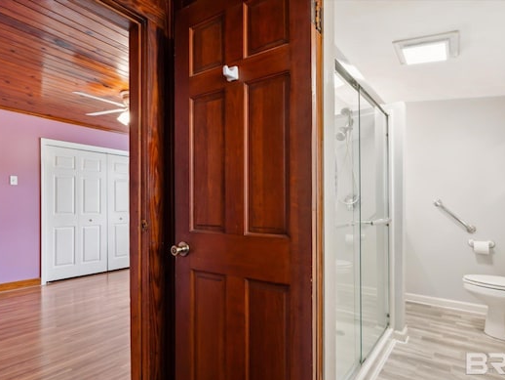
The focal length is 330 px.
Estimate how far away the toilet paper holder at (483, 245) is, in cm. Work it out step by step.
Edge pixels: (468, 245), (495, 246)
Real size ≈ 27.0 cm
Size in the image = √((495 − 468)² + (246 − 245)²) = 27 px
Depth = focal length × real size / size in the image = 330 × 27.0 / 27 = 330.0 cm
